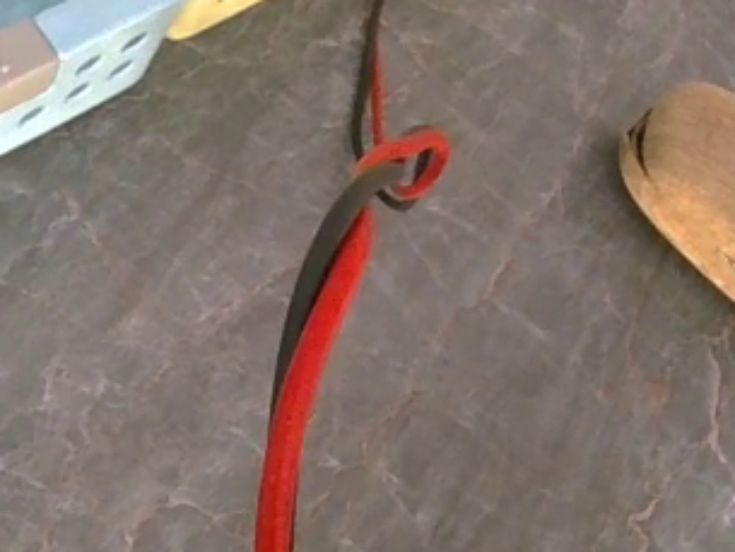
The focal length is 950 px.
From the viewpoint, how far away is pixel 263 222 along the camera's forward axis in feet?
0.957

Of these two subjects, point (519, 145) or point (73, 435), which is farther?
point (519, 145)

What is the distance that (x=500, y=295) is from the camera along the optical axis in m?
0.323

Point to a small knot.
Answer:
[403, 169]

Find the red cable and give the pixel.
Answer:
[280, 447]

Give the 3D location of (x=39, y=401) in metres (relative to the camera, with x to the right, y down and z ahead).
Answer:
(-0.088, 0.033, 0.245)

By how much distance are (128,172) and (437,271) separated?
0.105 m

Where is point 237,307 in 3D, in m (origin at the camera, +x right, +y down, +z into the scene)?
(-0.039, 0.009, 0.279)

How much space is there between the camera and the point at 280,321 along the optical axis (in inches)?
11.17

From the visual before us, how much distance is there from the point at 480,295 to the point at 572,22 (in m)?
0.128

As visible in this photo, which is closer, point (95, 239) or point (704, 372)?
point (95, 239)

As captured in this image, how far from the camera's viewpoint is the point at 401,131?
32.7 cm

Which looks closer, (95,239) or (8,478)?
(8,478)

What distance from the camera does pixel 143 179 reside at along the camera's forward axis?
27.9cm

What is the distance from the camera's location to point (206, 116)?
0.967 feet

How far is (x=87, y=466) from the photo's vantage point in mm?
245

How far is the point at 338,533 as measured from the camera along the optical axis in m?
0.271

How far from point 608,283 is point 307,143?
0.120m

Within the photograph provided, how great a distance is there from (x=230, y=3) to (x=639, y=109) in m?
0.173
